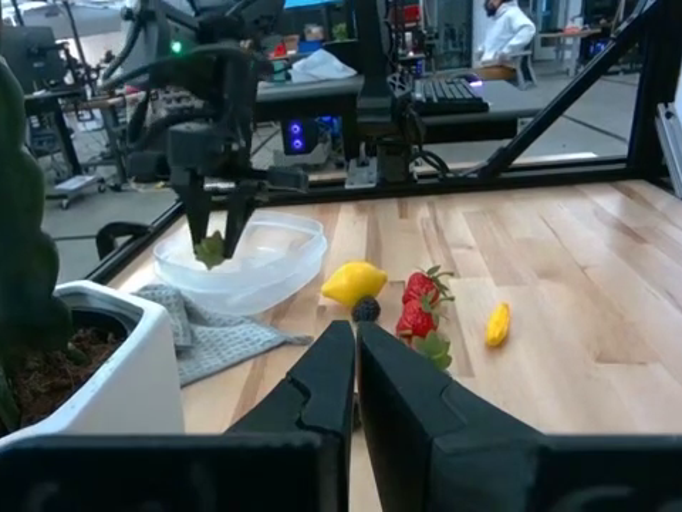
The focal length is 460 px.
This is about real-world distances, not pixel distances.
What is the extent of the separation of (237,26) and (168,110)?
0.338ft

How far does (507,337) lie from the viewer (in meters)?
0.391

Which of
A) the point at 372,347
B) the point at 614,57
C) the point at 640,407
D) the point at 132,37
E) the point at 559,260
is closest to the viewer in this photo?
the point at 372,347

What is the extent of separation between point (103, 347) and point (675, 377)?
37.0 cm

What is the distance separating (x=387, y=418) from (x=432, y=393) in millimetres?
11

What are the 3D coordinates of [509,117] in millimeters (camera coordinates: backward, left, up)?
(-1069, -380, 314)

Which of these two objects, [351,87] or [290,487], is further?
[351,87]

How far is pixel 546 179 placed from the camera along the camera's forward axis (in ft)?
2.459

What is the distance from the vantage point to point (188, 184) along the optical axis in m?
0.440

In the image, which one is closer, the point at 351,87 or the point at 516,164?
the point at 516,164

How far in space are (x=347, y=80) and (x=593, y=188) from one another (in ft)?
2.185

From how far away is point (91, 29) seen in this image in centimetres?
426.7

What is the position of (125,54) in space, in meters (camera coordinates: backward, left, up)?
(-0.388, 0.188, 0.175)

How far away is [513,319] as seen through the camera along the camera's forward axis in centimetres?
41.5

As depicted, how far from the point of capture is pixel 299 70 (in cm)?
131.9

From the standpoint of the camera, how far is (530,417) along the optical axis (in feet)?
1.008

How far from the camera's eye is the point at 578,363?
0.355 metres

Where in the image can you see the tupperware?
(264, 263)
